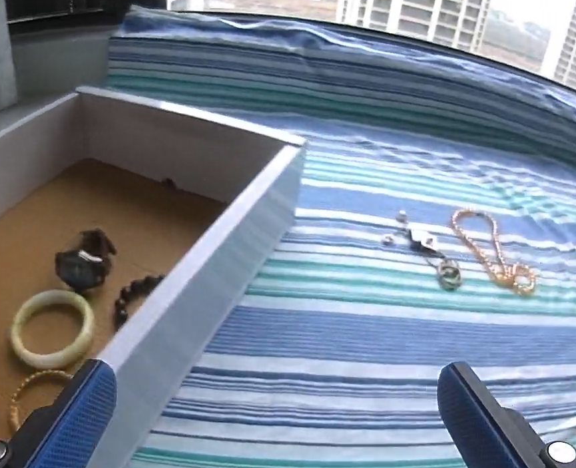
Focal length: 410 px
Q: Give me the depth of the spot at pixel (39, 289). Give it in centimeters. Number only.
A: 33.7
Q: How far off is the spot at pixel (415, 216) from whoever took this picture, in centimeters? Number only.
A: 50.2
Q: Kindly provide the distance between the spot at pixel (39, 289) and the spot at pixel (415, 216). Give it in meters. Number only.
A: 0.436
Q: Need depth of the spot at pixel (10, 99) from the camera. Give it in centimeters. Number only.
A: 64.9
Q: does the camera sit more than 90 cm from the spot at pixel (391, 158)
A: no
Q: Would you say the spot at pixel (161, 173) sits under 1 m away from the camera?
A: yes
